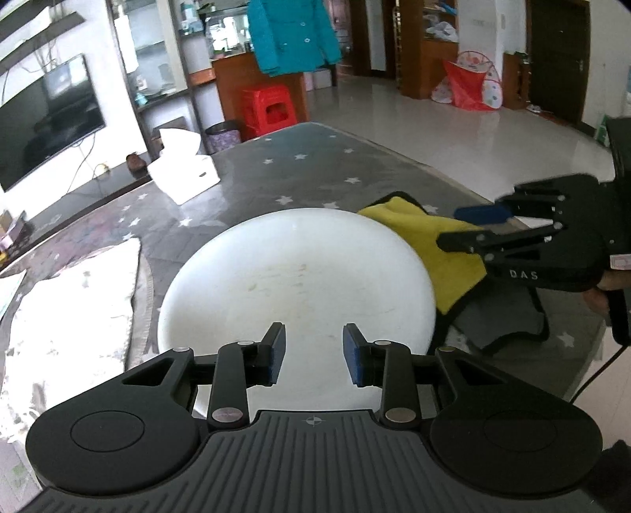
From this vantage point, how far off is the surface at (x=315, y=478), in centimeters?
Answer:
~4.0 centimeters
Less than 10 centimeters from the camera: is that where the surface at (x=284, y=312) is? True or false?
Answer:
False
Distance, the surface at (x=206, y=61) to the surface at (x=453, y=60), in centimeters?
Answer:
~316.7 centimeters
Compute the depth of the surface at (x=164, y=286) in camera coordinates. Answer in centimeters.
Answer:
~32.0 centimeters
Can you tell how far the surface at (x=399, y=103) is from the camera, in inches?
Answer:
~121.7 inches
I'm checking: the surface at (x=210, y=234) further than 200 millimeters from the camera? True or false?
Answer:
True
